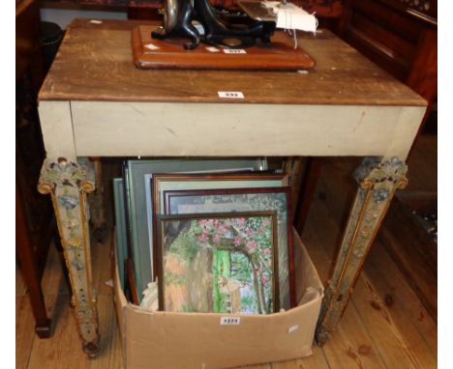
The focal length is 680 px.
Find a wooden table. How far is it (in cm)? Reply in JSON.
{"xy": [219, 127], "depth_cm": 130.1}
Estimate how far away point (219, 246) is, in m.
1.580
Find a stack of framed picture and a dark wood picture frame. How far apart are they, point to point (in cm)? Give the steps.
Stack of framed picture: at (206, 234), depth: about 157.0 cm
Dark wood picture frame: at (204, 179), depth: about 159.4 cm
Difference across the image: about 12.8 cm
Depth difference = 159.4 - 157.0 = 2.4 cm
Distance = sqrt(difference across the image^2 + depth difference^2) = sqrt(12.8^2 + 2.4^2) = 13.0 cm
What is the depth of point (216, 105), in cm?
127.5
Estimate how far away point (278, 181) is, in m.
1.652
